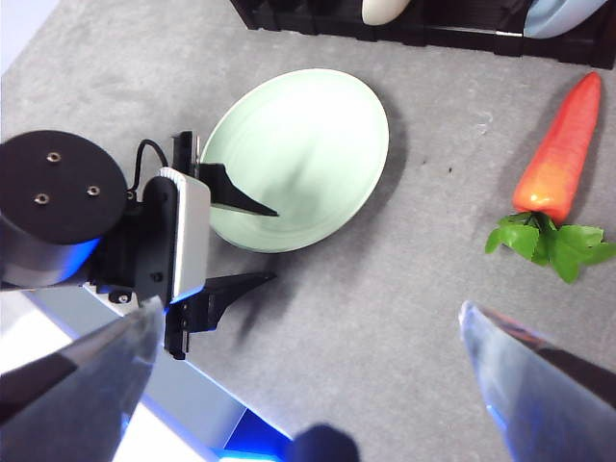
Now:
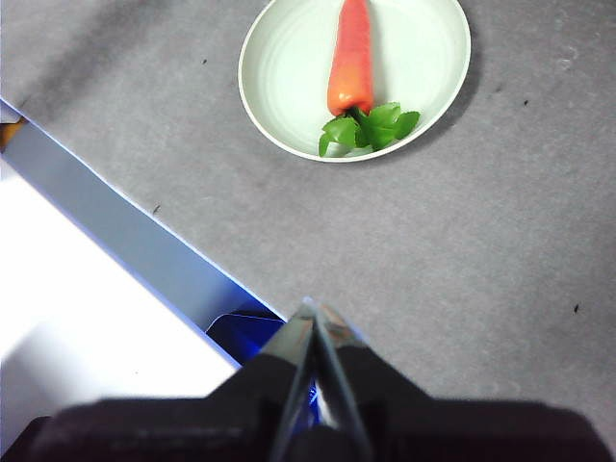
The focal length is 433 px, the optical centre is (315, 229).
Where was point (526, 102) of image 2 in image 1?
[450, 169]
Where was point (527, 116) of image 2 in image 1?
[453, 182]
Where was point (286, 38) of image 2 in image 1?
[239, 146]
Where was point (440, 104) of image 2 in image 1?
[366, 188]
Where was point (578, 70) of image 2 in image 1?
[495, 132]
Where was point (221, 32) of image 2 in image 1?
hidden
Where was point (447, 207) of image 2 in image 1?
[390, 279]
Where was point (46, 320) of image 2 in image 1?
hidden
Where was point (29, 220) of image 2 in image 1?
[34, 340]
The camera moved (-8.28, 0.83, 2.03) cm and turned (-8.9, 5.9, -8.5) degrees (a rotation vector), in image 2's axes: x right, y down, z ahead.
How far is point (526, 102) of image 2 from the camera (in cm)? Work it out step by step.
In image 1: (450, 169)
Lens distortion: small
Without the rotation = (450, 169) rotated by (8.9, -5.9, 8.5) degrees = (418, 119)
Shift in x = 418 - 526 = -108 px
Pixels from centre = 418 - 315 = 103 px
Depth = (focal length · move right - pixels from centre · move ahead) / shift = (433 · (-8.28) - 103 · 2.03) / (-108) = (-3585.24 - 209.09) / (-108) = -3794.33 / (-108) = 35.1 cm
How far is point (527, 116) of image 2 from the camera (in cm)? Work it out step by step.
In image 1: (453, 182)
Lens distortion: small
Without the rotation = (453, 182) rotated by (8.9, -5.9, 8.5) degrees = (419, 133)
Shift in x = 419 - 527 = -108 px
Pixels from centre = 419 - 315 = 104 px
Depth = (focal length · move right - pixels from centre · move ahead) / shift = (433 · (-8.28) - 104 · 2.03) / (-108) = (-3585.24 - 211.12) / (-108) = -3796.36 / (-108) = 35.2 cm
